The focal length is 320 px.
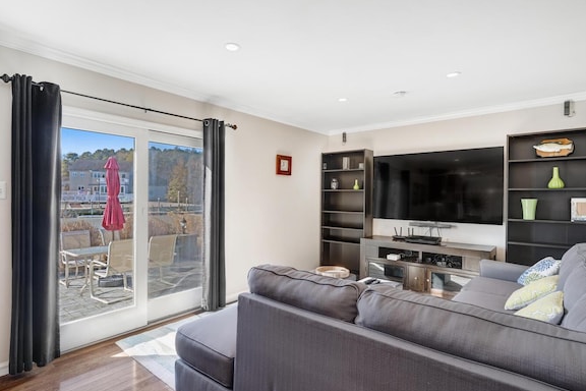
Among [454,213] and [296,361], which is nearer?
[296,361]

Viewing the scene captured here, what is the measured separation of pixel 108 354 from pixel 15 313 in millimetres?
733

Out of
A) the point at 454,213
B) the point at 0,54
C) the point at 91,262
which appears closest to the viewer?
the point at 0,54

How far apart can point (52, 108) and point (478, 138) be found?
455 cm

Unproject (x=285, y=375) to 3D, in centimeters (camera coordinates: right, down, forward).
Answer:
(-3, 77, 137)

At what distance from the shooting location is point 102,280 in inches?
116

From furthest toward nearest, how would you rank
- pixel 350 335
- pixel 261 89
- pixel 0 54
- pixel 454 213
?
pixel 454 213
pixel 261 89
pixel 0 54
pixel 350 335

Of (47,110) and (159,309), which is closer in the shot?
(47,110)

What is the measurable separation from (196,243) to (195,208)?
0.41 metres

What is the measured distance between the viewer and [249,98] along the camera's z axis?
12.3 ft

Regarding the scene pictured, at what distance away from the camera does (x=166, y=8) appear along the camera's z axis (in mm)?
1993

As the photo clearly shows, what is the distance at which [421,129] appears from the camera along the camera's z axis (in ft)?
15.2

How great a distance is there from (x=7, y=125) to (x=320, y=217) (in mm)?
4063

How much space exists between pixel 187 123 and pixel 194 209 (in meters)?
0.94

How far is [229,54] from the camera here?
2.62m

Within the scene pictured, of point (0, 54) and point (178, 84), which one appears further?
point (178, 84)

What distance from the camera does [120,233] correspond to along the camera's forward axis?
3.02 metres

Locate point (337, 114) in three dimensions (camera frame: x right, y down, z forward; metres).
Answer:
(0.61, -1.12, 4.49)

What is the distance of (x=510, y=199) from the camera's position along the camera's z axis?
3905 mm

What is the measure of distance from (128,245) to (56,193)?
82 centimetres

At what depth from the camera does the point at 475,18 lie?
2.08m

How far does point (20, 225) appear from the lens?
2295 mm

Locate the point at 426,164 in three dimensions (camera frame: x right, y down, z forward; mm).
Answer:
(1821, -421, 4411)
